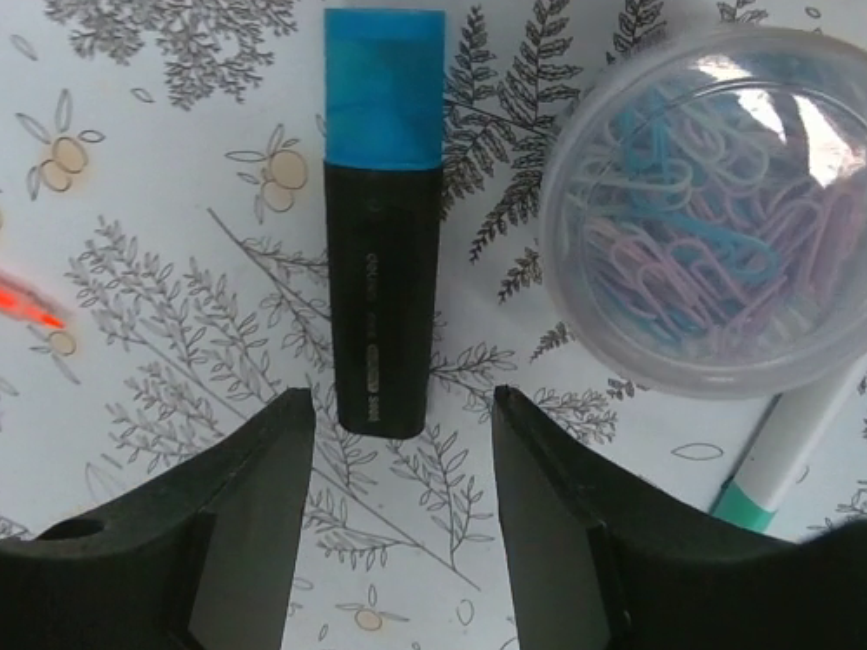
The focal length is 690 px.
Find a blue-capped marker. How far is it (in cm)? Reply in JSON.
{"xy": [384, 54], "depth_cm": 14.1}
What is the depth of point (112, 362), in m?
0.205
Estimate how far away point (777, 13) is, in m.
0.137
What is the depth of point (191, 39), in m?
0.162
